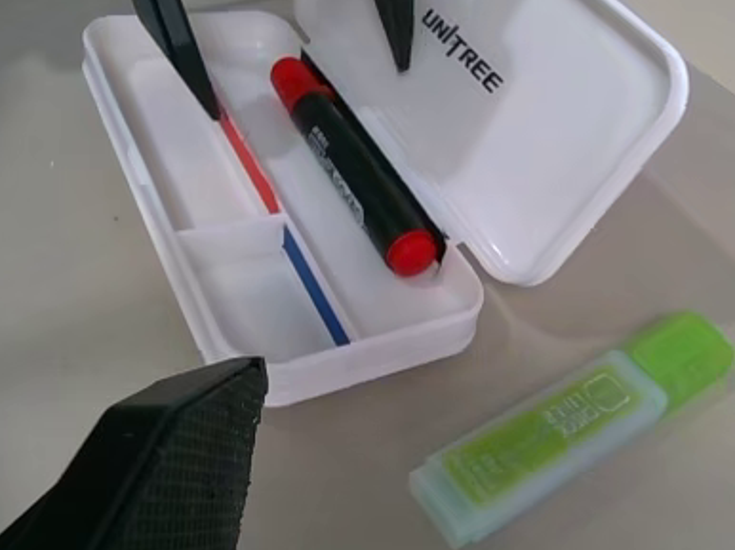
Q: Can you tell whether the highlighter at (568, 431) is broader than 2 in? Reply YES or NO.
A: NO.
